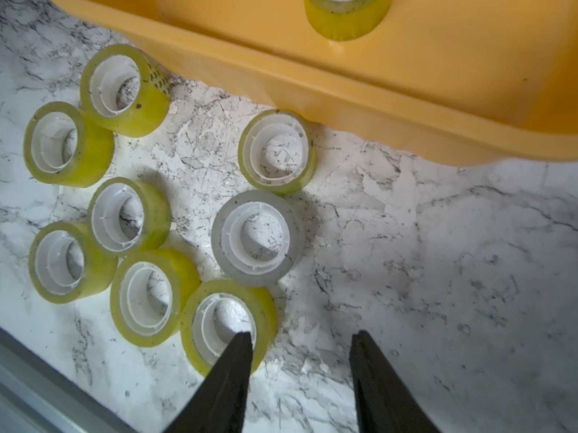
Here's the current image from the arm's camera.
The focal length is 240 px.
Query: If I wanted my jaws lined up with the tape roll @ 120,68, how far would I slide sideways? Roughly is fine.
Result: left by 12 cm
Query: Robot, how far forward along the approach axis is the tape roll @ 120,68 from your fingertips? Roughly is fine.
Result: ~11 cm
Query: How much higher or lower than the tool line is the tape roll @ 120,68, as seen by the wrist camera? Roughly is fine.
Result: up by 10 cm
